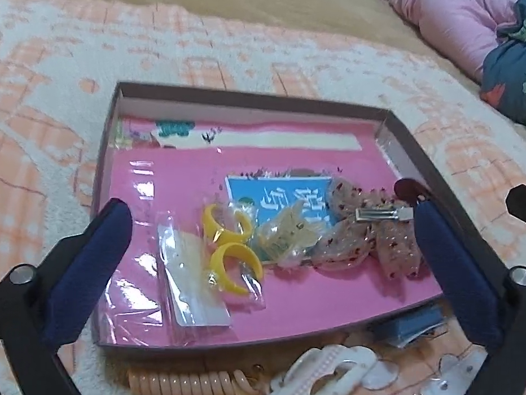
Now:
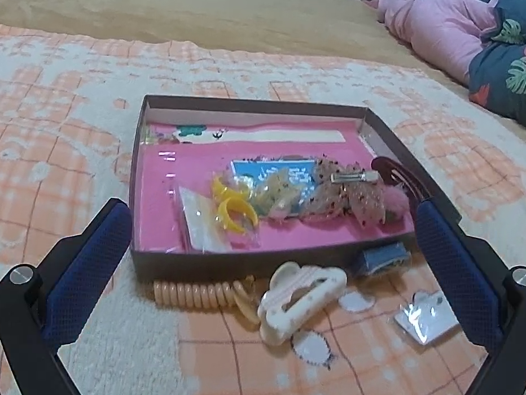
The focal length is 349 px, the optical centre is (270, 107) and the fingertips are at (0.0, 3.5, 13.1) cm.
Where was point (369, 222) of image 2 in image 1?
[398, 273]
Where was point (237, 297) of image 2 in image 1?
[239, 391]
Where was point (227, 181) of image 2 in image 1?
[221, 212]
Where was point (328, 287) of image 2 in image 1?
[356, 377]
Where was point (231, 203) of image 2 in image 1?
[228, 251]
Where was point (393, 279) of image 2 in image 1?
[420, 345]
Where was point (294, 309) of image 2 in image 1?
out of view
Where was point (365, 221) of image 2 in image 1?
[394, 272]
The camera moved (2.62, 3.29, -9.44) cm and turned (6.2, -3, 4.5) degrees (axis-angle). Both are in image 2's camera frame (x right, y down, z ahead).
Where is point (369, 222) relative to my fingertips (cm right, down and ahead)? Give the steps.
Match in image 1: (398, 273)
Lens distortion: too large to triangulate
Estimated depth ~ 29.8 cm
Right of the camera ~ 9.0 cm
Down from the camera ~ 10.6 cm
From the fingertips = (right, down, depth) - fingertips = (9.0, 10.6, 29.8) - (0.0, 3.5, 13.1) = (9.0, 7.1, 16.7) cm
Would the fingertips close on that exact spot? no
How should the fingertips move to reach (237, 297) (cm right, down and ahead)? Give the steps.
Match in image 1: (239, 391)
Lens distortion: too large to triangulate
Estimated depth ~ 21.4 cm
Right of the camera ~ -2.3 cm
Down from the camera ~ 13.1 cm
From the fingertips = (right, down, depth) - fingertips = (-2.3, 13.1, 21.4) - (0.0, 3.5, 13.1) = (-2.3, 9.6, 8.3) cm
Would the fingertips close on that exact spot? no
